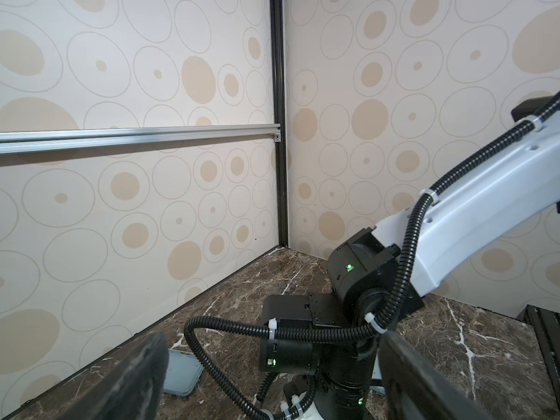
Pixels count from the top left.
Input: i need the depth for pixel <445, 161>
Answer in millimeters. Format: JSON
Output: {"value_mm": 620}
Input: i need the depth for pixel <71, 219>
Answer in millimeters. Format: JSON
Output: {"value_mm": 446}
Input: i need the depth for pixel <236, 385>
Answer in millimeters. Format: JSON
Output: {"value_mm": 425}
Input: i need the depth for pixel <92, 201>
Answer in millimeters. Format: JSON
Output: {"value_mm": 468}
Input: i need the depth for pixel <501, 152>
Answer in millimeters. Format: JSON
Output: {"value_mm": 215}
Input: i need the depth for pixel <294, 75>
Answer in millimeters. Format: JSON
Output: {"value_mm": 807}
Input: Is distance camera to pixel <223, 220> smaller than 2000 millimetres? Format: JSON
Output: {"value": true}
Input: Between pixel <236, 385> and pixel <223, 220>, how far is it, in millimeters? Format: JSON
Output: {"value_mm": 433}
